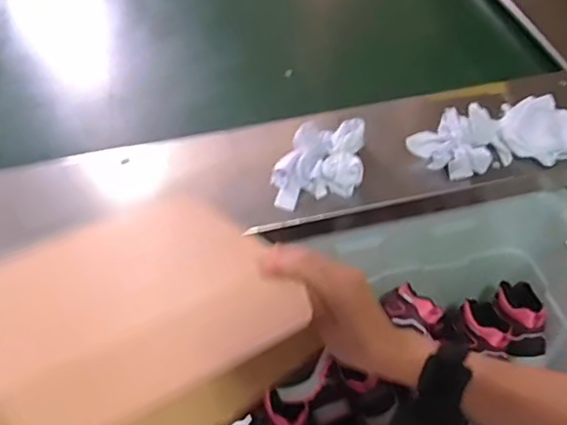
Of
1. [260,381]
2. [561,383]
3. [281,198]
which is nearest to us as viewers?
[561,383]

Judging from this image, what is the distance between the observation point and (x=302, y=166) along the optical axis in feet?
2.836

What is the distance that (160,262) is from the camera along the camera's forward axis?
592mm

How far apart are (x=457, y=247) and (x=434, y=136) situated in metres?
0.228

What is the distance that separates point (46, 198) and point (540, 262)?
85.2 cm

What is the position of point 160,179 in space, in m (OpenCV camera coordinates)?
(-0.210, -0.056, 0.996)

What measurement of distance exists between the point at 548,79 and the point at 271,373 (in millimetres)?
866

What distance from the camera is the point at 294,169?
86.5 cm

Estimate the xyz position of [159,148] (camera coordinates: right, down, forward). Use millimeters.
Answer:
(-209, -109, 986)

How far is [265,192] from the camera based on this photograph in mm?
1013

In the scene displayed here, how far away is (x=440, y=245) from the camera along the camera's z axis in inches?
39.83

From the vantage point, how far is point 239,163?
99.9 cm

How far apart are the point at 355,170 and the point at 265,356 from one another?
1.384 feet

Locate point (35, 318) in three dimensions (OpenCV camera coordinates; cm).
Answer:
(-23.2, 10.0, 54.0)

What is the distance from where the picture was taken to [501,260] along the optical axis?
39.88 inches

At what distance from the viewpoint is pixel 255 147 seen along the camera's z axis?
0.991m

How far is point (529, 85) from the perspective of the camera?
1.115 metres

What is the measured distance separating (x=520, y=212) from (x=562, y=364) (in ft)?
0.892

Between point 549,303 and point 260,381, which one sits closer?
point 260,381

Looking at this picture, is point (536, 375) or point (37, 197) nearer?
point (536, 375)

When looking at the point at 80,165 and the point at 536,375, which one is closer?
the point at 536,375

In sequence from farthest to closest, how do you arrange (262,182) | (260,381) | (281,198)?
(262,182)
(281,198)
(260,381)

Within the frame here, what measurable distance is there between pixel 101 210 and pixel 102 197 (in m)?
0.022
